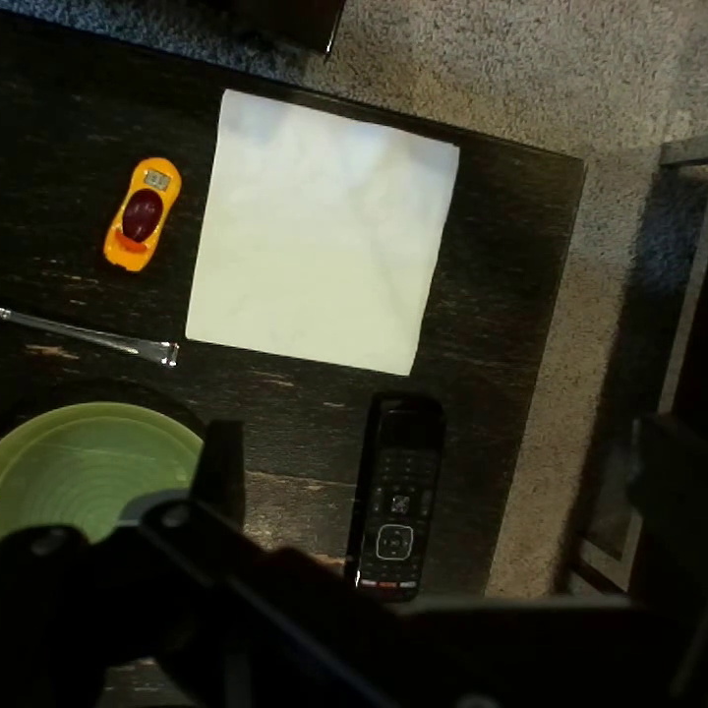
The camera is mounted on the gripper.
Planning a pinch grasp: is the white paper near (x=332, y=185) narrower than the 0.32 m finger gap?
yes
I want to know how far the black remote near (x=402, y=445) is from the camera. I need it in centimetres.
52.3
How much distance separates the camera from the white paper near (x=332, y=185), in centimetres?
49.1
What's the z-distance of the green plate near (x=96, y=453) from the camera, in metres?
0.496
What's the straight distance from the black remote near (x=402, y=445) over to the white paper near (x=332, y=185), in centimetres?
19.2
